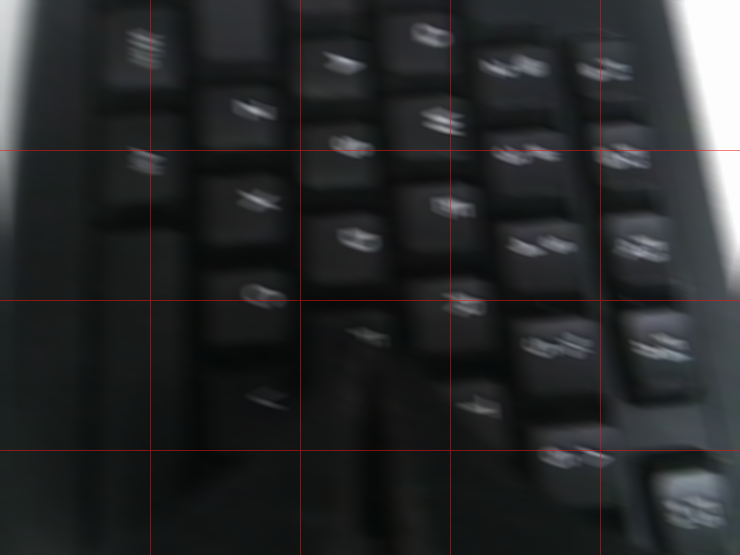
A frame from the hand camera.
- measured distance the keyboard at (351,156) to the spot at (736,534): 9.8 centimetres
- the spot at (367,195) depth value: 13.4 centimetres
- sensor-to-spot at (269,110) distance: 13.6 centimetres
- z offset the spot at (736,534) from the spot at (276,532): 6.3 centimetres
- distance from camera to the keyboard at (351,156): 13.4 centimetres
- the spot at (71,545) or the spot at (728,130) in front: The spot at (71,545)
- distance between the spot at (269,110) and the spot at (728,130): 11.1 centimetres
